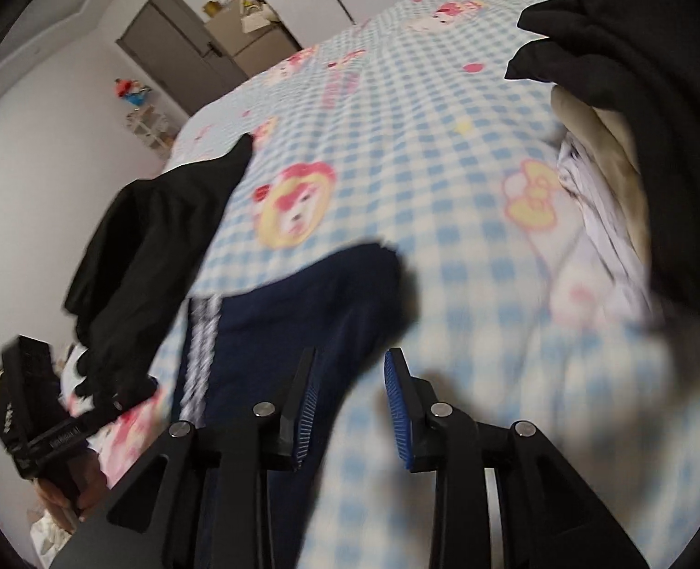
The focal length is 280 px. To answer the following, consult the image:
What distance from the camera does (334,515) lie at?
0.119 m

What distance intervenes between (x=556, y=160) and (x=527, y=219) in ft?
0.247

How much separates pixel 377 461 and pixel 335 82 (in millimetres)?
563

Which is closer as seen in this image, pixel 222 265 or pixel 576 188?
pixel 576 188

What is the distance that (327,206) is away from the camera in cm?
25.9

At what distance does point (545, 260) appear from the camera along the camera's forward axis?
0.459 ft

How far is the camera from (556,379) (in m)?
0.105

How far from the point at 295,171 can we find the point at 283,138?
11.3 centimetres

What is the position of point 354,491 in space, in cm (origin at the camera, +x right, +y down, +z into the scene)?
(0.2, 11.1, 12.3)

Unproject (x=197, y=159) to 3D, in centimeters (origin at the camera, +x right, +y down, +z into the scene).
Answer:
(-48.5, -40.3, 75.1)

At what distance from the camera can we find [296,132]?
363 mm

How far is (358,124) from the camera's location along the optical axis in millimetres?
323

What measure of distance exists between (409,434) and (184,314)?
1.016ft

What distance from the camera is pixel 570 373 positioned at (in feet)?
0.336

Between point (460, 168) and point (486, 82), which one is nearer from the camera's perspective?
point (460, 168)

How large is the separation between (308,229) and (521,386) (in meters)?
0.212

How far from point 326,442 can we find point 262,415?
90 millimetres

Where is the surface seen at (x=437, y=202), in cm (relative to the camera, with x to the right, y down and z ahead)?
(6.4, -6.0, 19.5)

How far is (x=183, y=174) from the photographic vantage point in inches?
17.85

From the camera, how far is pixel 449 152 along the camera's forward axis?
8.62 inches

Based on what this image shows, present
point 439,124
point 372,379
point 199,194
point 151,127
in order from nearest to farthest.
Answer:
point 372,379 → point 439,124 → point 199,194 → point 151,127

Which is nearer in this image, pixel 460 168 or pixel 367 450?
pixel 367 450

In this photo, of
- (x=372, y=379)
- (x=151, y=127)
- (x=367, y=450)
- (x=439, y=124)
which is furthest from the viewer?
(x=151, y=127)
